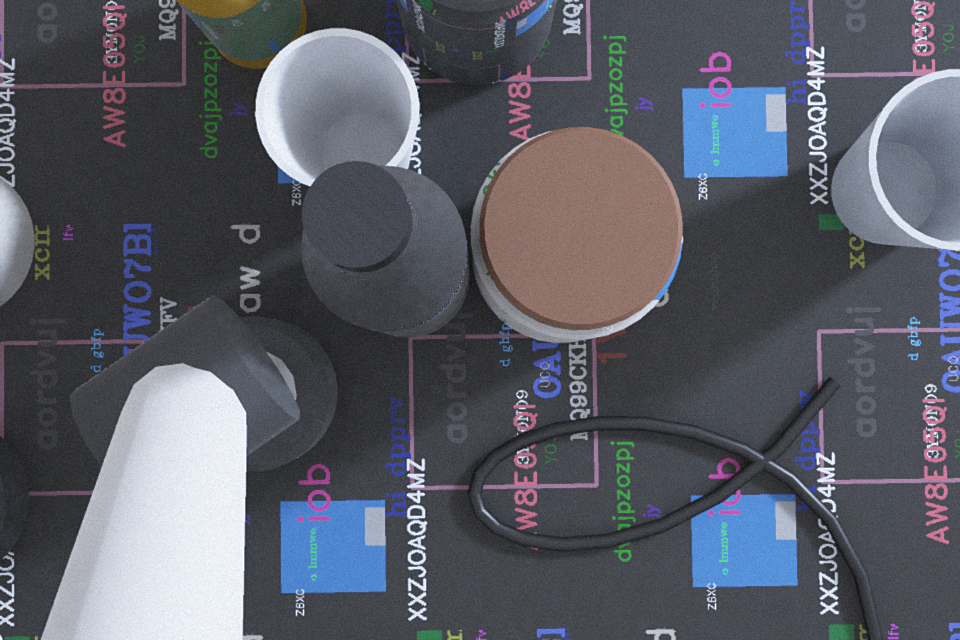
more distant of the bottle @ (x=384, y=248) / the cup @ (x=336, y=104)	The cup
more distant of the jar @ (x=575, y=235) / the spot at pixel (x=334, y=15)	The spot at pixel (x=334, y=15)
more distant of the spot at pixel (x=552, y=203) / the spot at pixel (x=713, y=12)	The spot at pixel (x=713, y=12)
the spot at pixel (x=764, y=573) z distance from camera	53.8 cm
range to the spot at pixel (x=821, y=254)	54.4 cm
depth of the spot at pixel (x=1, y=266)	51.3 cm
